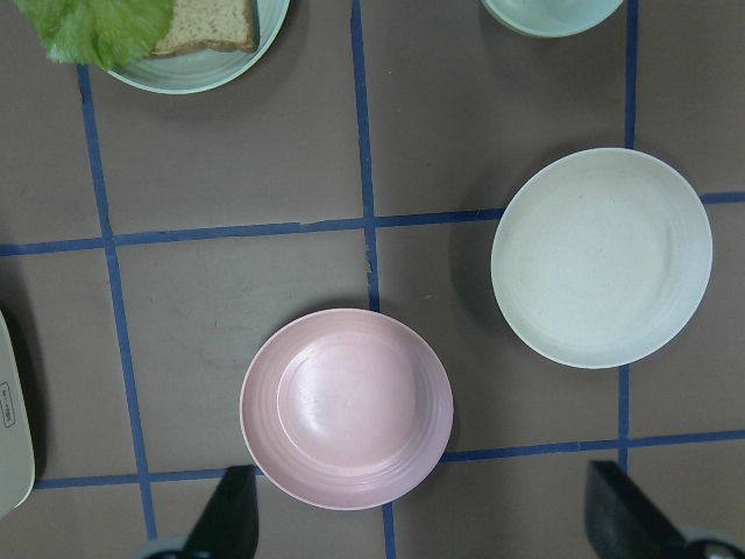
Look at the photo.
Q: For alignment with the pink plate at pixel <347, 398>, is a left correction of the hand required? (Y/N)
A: Y
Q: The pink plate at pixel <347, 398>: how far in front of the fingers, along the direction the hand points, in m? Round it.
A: 0.36 meters
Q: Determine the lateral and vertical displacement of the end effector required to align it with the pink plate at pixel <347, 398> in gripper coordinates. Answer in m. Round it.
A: left: 0.04 meters; down: 0.10 meters
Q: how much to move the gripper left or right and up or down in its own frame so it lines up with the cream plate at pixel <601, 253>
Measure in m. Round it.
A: right: 0.20 meters; up: 0.05 meters
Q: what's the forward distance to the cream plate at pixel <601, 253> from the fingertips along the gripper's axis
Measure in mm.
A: 354 millimeters
